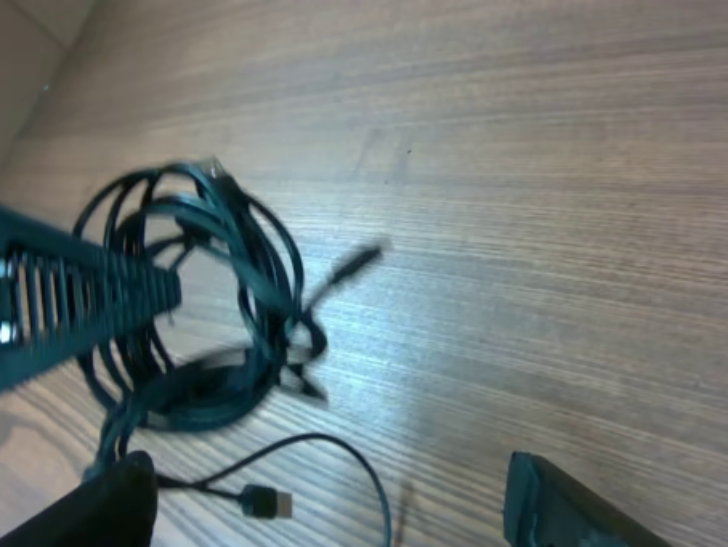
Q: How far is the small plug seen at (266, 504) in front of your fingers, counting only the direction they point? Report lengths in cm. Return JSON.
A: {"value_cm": 17.6}
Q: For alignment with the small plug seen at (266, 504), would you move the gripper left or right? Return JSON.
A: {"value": "left"}
